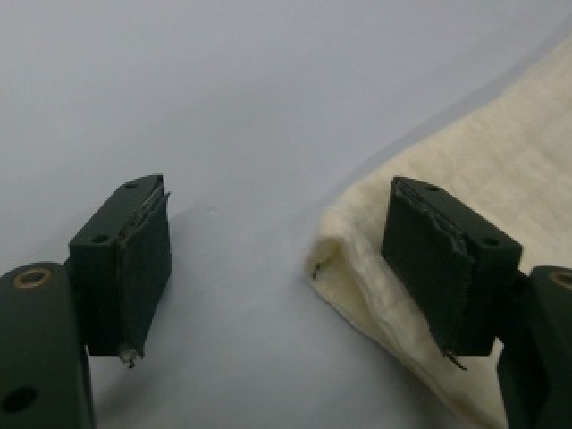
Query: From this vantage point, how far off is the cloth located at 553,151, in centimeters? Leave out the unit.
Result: 12.0
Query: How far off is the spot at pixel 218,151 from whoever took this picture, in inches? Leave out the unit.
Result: 4.8
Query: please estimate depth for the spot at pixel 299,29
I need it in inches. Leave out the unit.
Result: 6.0
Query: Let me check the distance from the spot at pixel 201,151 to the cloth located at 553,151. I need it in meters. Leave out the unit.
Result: 0.105
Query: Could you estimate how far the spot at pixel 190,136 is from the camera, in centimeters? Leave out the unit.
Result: 12.3
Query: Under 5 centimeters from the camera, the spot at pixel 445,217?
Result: No
